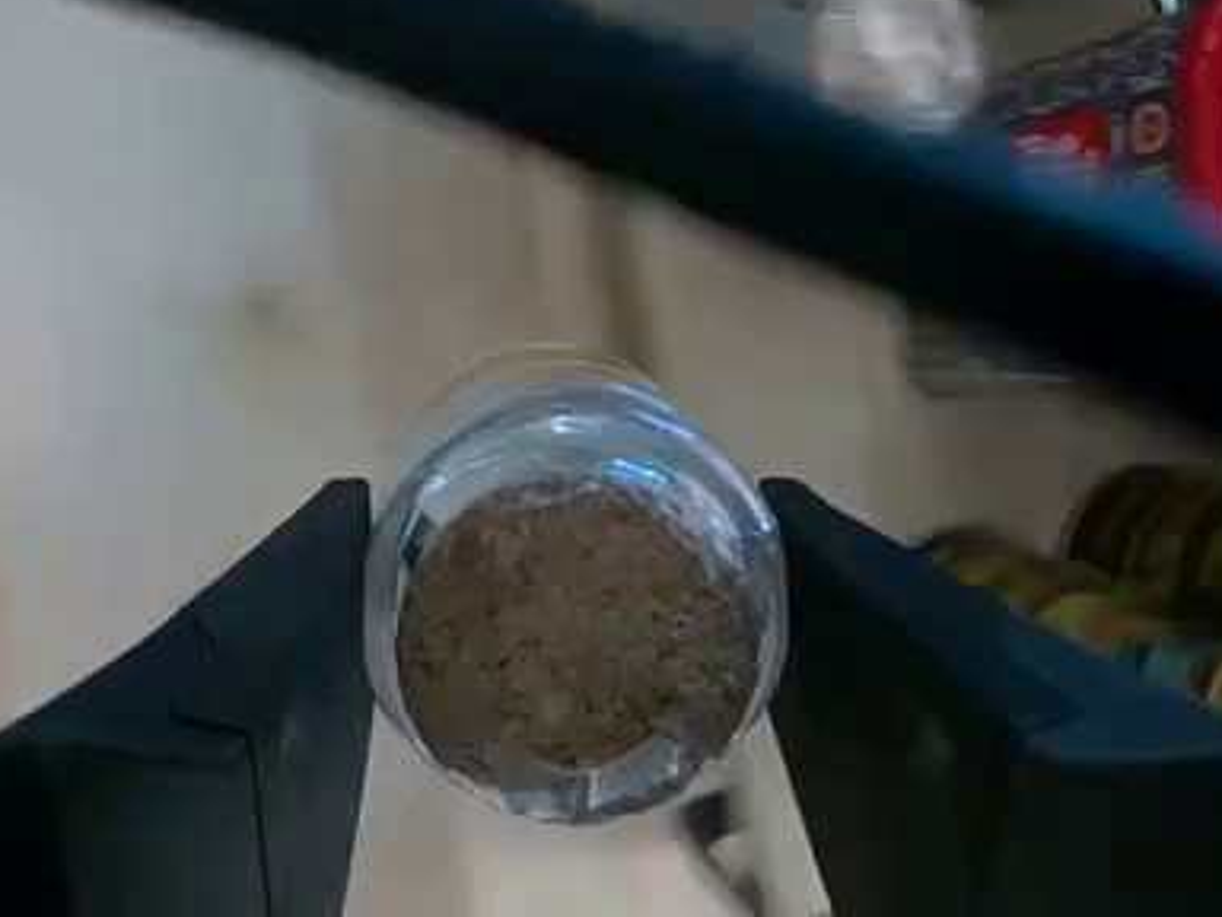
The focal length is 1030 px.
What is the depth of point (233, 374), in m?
0.24
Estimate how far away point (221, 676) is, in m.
0.07
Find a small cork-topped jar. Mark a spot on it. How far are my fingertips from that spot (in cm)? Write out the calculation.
Where the fingertips would meet: at (566, 526), depth ≈ 10.9 cm
Small cork-topped jar: at (571, 571), depth ≈ 8.7 cm
Ahead = object depth − fingertip depth = 8.7 − 10.9 = -2.2 cm
Right of the fingertips ≈ -0.2 cm
Down from the fingertips ≈ 0.0 cm
Distance = √(ahead² + right² + down²) = √((-2.2)² + (-0.2)² + 0.0²) = 2.2 cm
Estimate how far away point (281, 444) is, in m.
0.24
